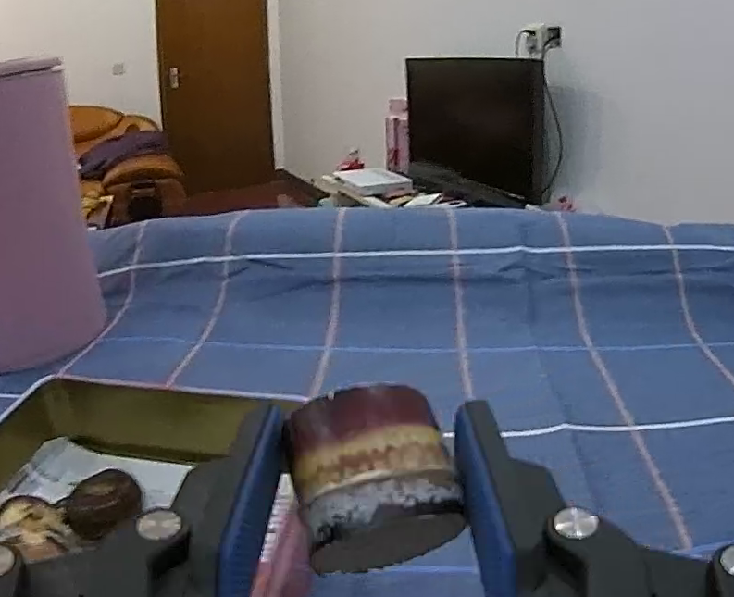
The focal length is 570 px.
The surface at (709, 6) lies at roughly 1.032 metres from the camera.
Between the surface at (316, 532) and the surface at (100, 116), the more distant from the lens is the surface at (100, 116).
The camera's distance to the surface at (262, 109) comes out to 4.293 metres.
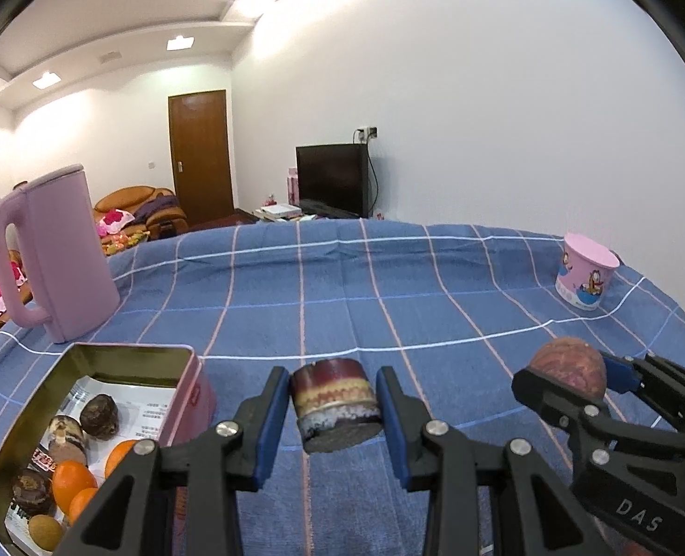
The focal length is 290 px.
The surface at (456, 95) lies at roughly 1.034 metres from the camera.
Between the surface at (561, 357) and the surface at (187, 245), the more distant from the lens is the surface at (187, 245).
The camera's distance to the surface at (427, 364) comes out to 0.227 metres.
